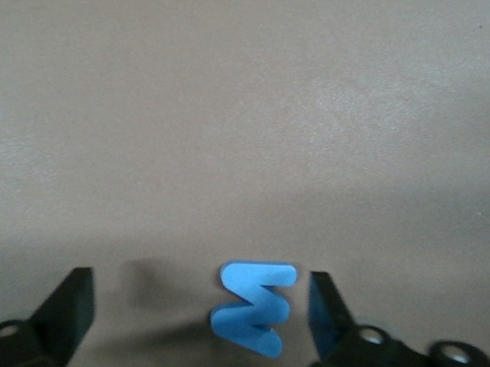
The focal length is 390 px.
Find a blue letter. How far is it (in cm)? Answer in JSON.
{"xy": [253, 307], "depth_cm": 16.2}
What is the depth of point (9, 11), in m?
0.18
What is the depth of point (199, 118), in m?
0.18
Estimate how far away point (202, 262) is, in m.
0.17
